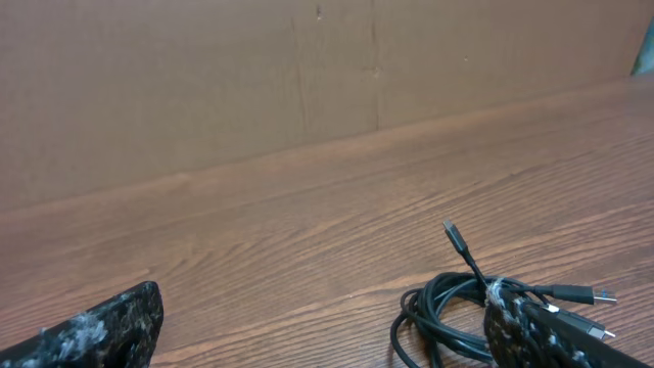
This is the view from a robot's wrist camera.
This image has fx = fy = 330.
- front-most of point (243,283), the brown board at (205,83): point (243,283)
